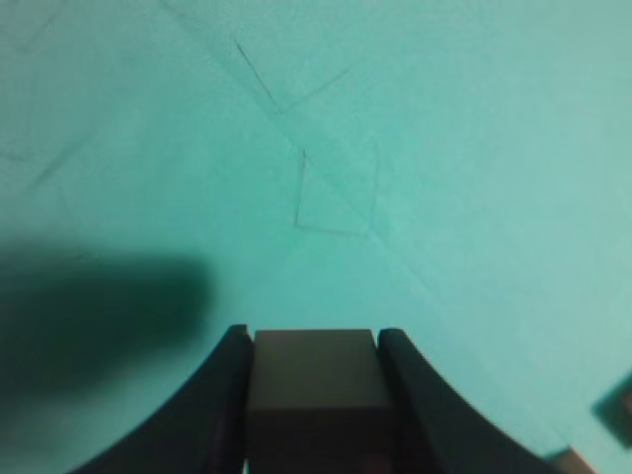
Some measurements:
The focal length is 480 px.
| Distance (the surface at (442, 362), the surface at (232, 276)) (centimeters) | 9.3 |
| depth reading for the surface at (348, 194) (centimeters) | 18.3 |
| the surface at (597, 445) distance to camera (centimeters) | 21.2 |
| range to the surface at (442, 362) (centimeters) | 20.0 |
